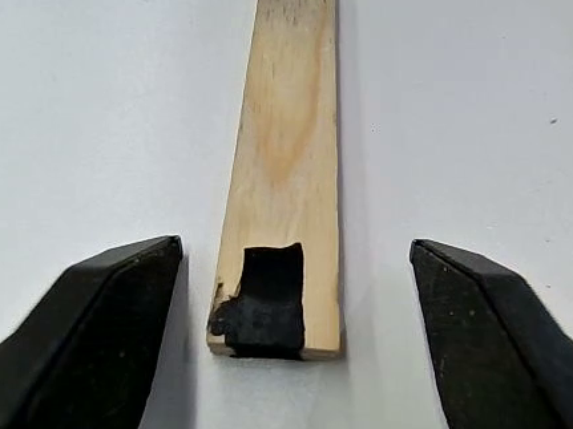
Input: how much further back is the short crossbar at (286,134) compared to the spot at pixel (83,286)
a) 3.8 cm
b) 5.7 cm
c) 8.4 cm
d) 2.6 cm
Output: a
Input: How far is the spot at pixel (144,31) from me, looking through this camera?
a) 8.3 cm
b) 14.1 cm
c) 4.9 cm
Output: b
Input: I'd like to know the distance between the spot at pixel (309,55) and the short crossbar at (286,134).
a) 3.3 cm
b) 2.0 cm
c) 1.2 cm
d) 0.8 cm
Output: a
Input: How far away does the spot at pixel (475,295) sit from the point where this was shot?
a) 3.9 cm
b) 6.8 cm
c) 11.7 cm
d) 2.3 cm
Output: b
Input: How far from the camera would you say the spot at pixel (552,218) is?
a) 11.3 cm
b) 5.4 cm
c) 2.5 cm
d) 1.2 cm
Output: a
